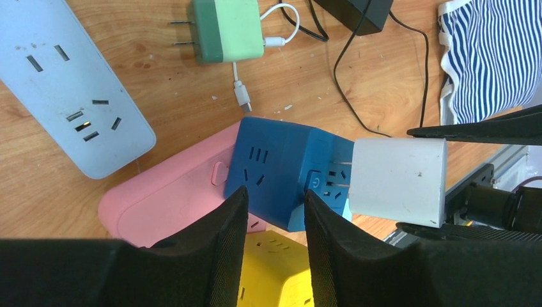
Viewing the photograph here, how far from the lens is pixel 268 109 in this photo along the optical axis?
24.0 cm

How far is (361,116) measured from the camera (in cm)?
30.8

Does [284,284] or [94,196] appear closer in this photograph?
[284,284]

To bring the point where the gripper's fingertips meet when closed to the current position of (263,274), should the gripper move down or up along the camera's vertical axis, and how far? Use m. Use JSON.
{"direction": "down", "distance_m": 0.049}

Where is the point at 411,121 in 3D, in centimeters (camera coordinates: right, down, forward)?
(18.0, -4.6, 36.2)

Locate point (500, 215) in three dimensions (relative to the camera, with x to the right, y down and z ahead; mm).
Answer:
(348, 91, 422)

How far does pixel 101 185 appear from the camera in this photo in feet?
0.592

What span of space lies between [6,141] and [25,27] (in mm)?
66

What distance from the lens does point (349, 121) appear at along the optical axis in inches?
11.72

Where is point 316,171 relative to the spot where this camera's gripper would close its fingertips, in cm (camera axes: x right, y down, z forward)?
(2.3, -1.0, 0.5)

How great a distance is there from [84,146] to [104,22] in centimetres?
7.8

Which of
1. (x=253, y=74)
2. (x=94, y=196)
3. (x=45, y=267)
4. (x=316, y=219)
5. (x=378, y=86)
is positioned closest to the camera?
(x=45, y=267)

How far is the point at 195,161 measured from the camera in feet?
0.555

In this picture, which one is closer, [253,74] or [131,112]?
[131,112]

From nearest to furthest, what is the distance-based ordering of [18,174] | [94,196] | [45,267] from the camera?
[45,267]
[18,174]
[94,196]

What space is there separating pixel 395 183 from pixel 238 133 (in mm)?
100

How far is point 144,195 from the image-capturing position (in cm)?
15.1

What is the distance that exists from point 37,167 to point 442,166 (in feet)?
0.716

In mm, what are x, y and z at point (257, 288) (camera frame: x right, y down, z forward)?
(-10, 77, 159)

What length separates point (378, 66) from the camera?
309 millimetres

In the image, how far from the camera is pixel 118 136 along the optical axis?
157mm

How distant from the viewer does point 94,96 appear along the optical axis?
0.147m

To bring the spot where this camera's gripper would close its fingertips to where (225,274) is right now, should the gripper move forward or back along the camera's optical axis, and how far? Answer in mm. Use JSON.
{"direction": "back", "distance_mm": 70}

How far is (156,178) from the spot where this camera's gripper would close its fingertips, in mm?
67

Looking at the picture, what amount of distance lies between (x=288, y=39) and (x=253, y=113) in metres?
0.065

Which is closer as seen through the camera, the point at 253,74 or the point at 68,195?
the point at 68,195

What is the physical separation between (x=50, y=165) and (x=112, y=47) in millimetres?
81
